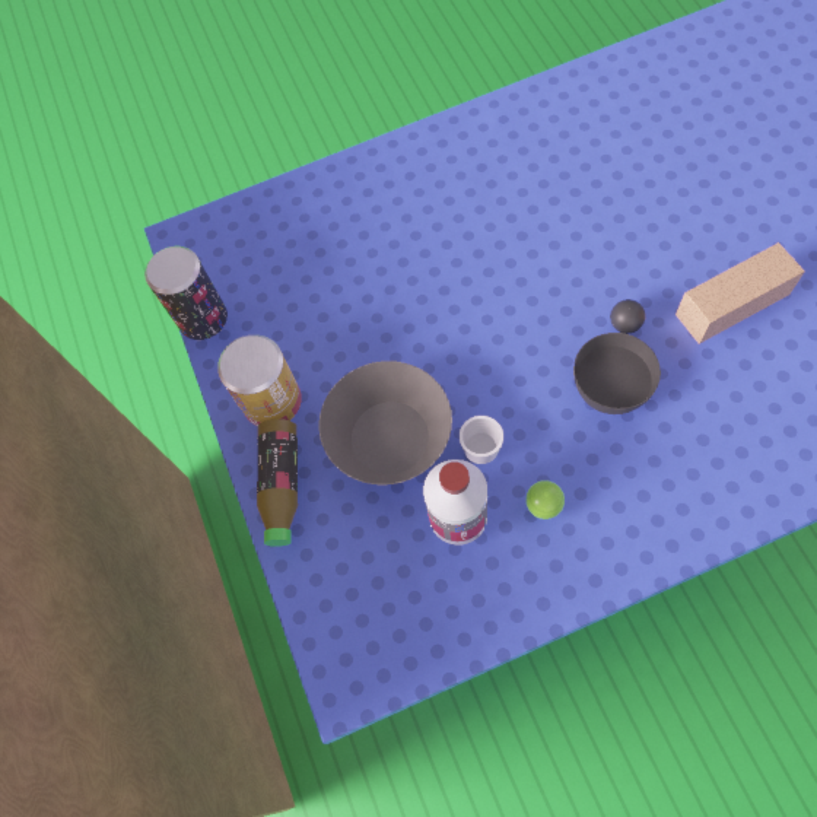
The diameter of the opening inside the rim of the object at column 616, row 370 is 0.097 m.
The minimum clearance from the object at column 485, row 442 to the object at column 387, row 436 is 0.016 m.
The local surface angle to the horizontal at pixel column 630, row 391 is 0°.
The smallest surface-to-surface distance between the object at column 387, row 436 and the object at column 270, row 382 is 0.043 m.
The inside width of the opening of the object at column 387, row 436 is 0.149 m.
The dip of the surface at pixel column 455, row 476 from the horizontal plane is 0°.
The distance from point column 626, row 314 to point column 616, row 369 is 0.067 m.
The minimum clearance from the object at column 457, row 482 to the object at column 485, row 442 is 0.030 m.
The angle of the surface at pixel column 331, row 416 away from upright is 29°.
